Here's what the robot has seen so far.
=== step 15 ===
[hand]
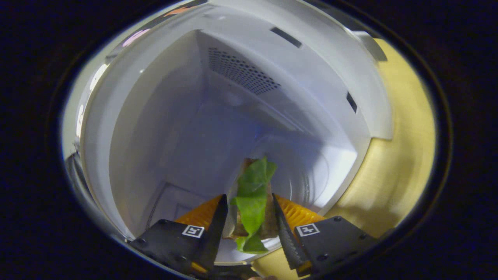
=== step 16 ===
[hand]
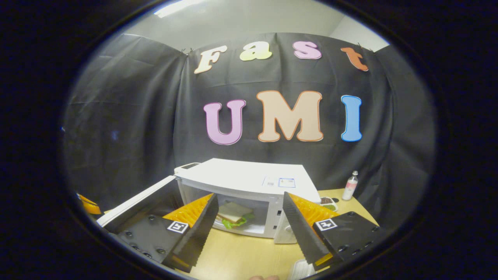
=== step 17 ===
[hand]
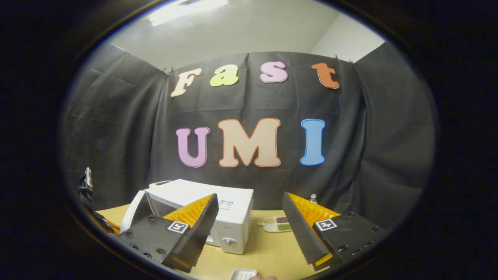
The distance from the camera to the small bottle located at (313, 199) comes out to 555 mm.
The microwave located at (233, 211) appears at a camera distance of 339 mm.
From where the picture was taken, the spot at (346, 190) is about 634 mm away.
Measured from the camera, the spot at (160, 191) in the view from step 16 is 301 mm away.
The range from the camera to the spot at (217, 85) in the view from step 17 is 843 mm.
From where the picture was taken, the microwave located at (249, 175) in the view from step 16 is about 398 mm away.
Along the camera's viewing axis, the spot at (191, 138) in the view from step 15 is 317 mm out.
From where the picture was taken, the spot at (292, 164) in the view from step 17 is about 714 mm away.
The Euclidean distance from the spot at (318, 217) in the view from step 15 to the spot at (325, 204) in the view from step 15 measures 44 mm.
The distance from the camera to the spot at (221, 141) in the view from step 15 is 336 mm.
